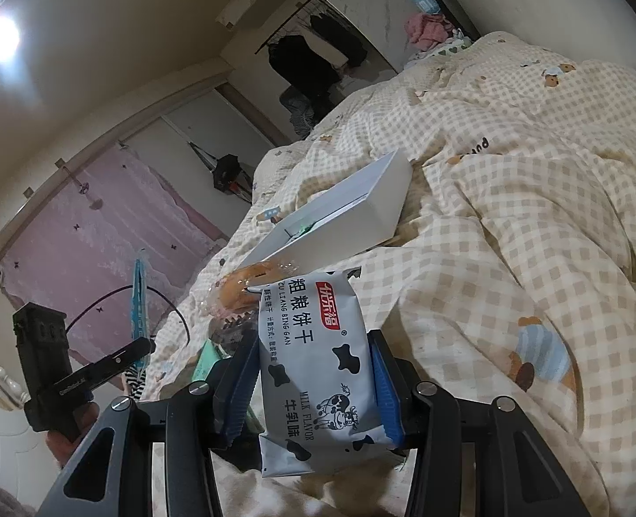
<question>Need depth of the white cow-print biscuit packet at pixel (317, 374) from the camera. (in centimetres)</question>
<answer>about 10 cm</answer>
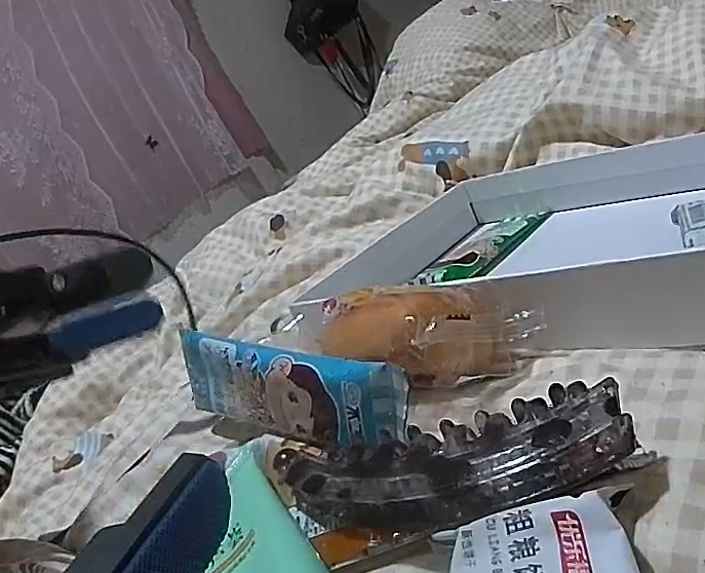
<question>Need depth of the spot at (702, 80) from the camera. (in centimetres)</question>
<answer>about 40 cm</answer>
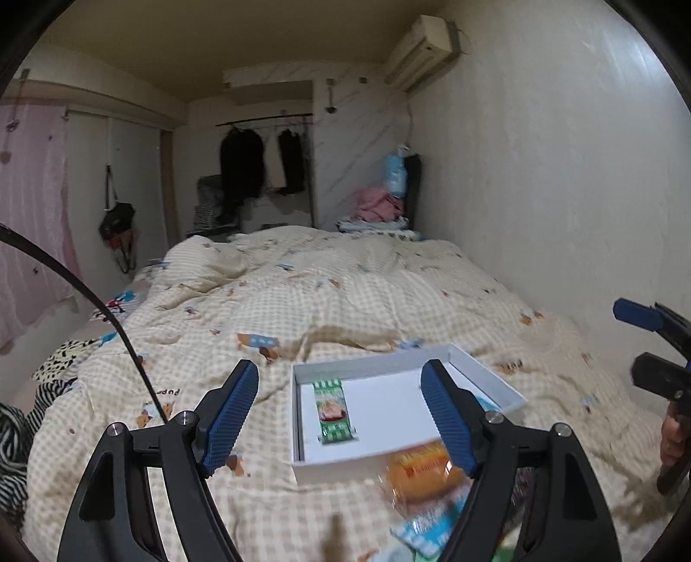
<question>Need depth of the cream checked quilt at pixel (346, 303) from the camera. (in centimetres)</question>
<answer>about 49 cm</answer>
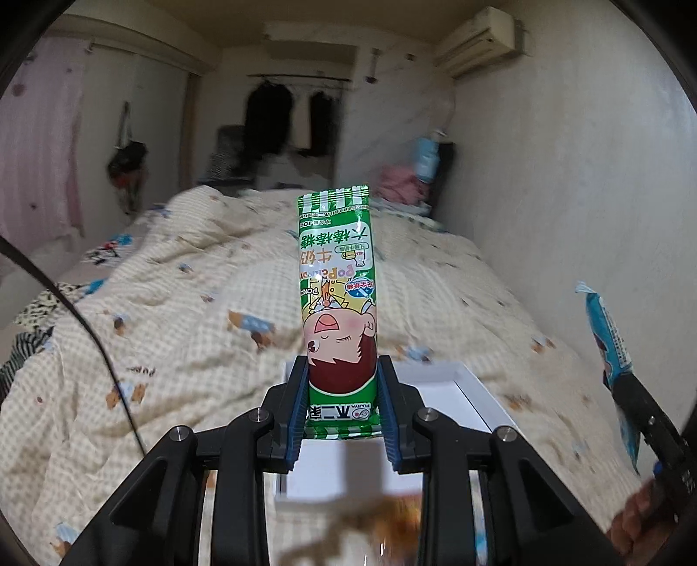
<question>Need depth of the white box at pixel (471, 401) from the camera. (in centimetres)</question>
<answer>about 33 cm</answer>
